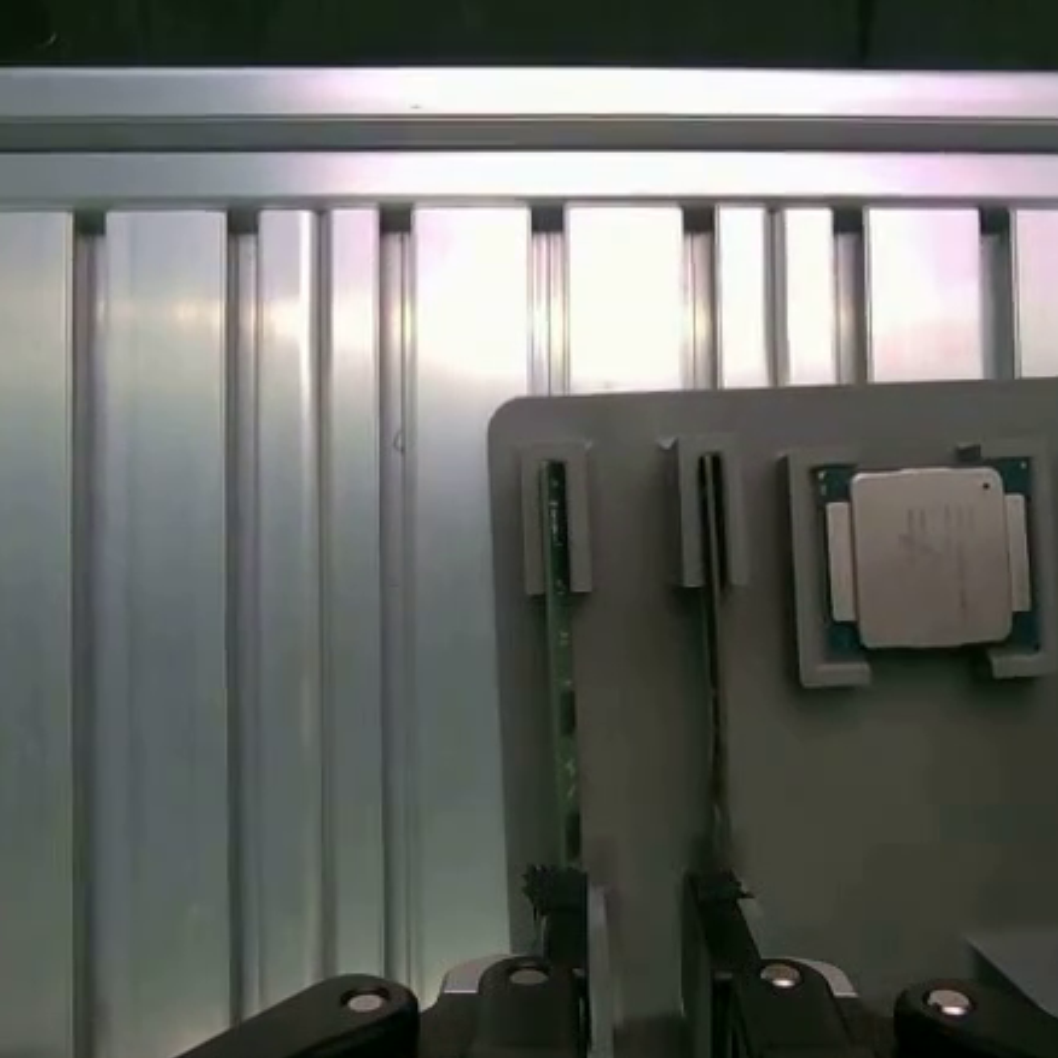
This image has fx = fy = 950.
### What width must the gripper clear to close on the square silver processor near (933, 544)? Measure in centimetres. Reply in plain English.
roughly 3.7 cm

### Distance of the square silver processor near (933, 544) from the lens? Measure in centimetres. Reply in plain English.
It's about 22.7 cm away.

